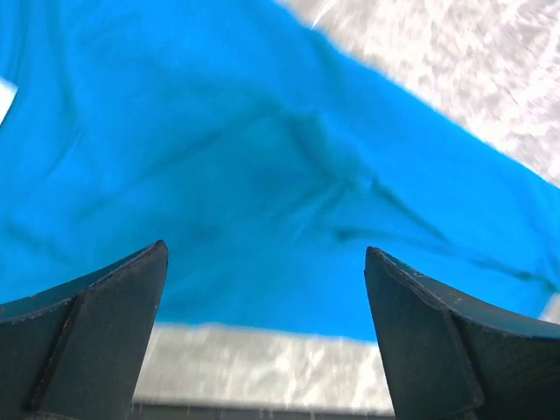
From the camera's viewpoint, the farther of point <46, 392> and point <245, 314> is point <245, 314>.
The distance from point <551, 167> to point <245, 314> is 35.5cm.
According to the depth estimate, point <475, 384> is 6.5cm from the camera.
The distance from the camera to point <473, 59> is 27.9cm.
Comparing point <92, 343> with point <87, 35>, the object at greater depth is point <87, 35>.
